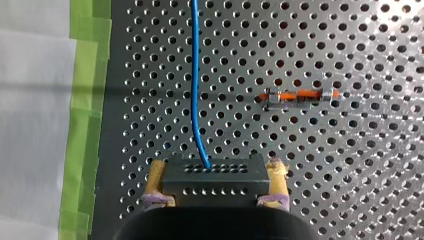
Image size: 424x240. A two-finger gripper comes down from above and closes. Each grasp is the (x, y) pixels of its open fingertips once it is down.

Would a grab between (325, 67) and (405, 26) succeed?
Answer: No

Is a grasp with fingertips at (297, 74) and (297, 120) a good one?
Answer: Yes

